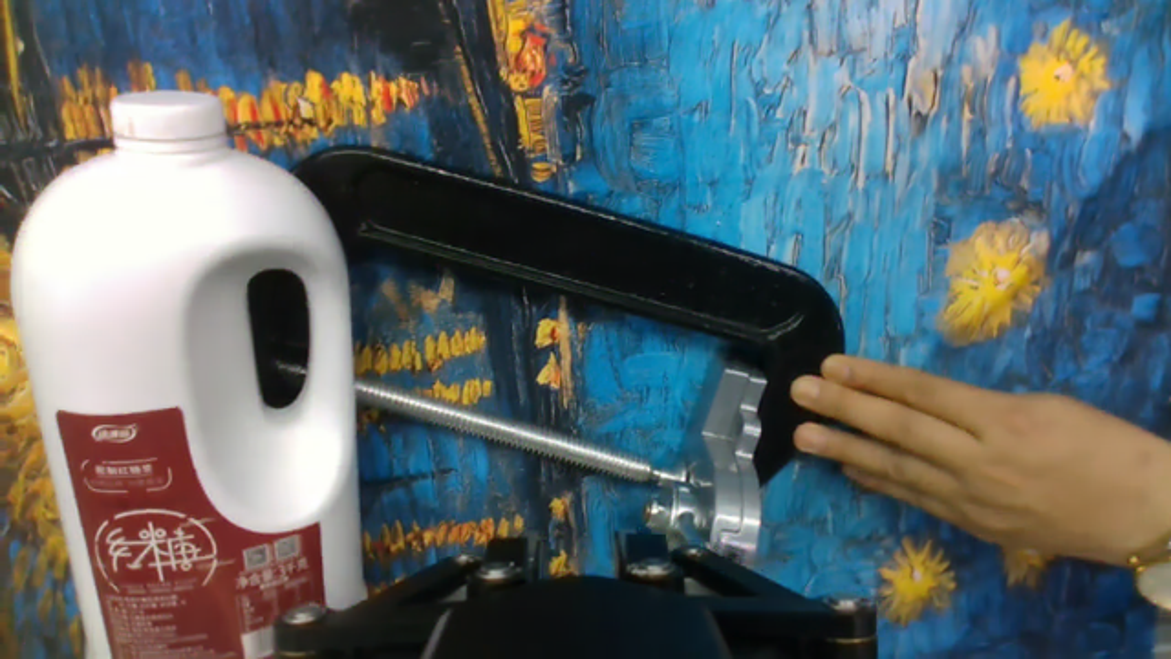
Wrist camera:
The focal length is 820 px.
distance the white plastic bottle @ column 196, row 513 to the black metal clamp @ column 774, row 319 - 274 mm
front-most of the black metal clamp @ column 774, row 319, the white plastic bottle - the white plastic bottle
